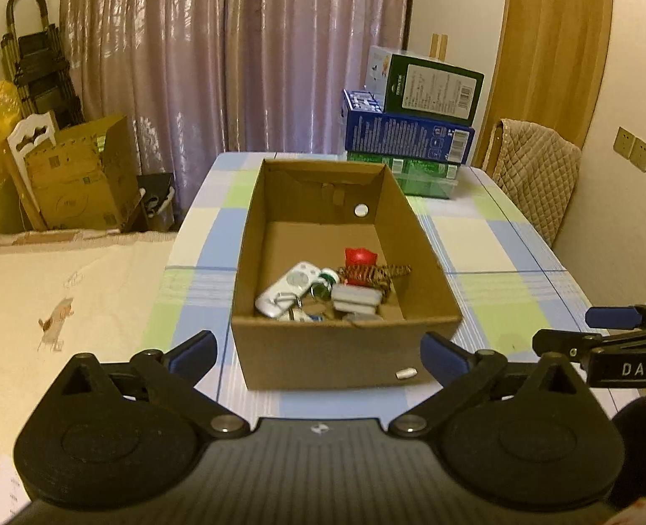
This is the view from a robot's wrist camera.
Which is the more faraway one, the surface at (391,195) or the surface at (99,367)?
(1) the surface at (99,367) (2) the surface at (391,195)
2
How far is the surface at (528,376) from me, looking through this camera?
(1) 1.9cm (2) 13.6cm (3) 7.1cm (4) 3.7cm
3
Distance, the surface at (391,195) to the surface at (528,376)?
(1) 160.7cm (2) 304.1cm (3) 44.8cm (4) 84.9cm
3
